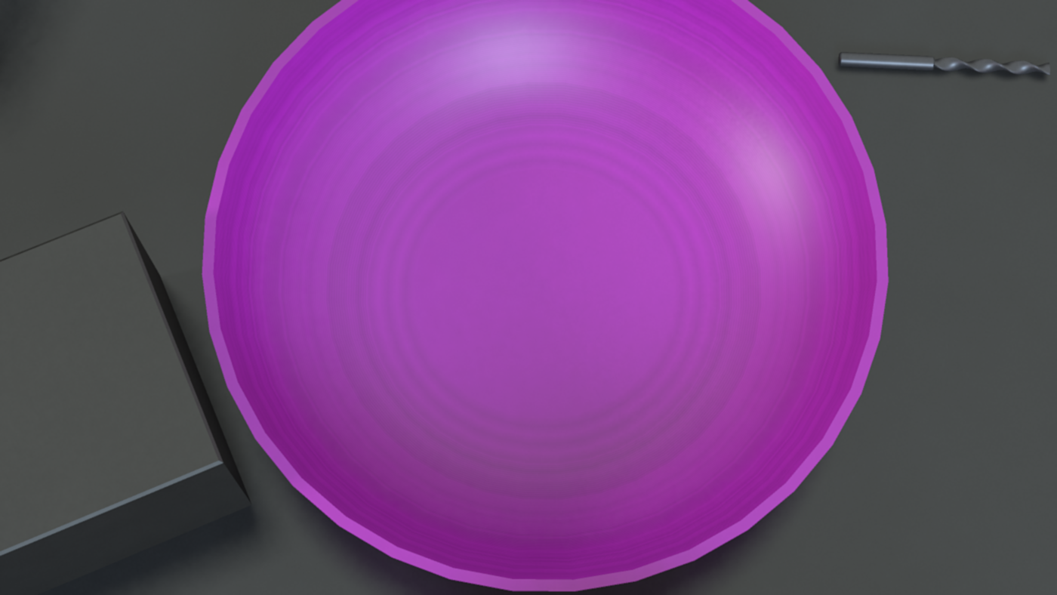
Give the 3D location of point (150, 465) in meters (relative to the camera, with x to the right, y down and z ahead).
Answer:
(-0.096, 0.043, 0.530)

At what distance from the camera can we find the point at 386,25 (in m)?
0.595

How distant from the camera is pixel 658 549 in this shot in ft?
1.810

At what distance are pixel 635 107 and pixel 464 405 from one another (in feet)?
0.333

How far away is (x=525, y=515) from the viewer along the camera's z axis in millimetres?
574

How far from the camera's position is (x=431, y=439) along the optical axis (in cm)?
58.8

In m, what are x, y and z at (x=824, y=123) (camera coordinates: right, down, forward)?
(0.082, -0.049, 0.581)

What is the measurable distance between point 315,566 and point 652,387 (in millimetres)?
108

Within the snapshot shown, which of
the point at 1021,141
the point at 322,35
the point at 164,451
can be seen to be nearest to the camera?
the point at 164,451

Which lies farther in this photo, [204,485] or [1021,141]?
[1021,141]

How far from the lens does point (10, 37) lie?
62.8 centimetres

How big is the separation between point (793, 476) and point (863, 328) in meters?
0.046

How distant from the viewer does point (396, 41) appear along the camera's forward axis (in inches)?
23.60

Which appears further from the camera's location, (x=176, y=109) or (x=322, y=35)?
(x=176, y=109)

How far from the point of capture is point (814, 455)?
54.8 centimetres

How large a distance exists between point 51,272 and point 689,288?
181 mm

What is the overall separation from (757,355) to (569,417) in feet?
0.184

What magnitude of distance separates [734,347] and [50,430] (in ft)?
0.630

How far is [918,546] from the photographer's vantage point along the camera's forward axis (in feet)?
1.925

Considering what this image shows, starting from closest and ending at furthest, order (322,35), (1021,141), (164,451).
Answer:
(164,451) → (322,35) → (1021,141)

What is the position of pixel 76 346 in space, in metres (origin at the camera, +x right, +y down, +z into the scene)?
(-0.117, 0.013, 0.538)

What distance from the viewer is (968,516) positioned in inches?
23.19

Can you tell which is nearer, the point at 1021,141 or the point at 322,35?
the point at 322,35
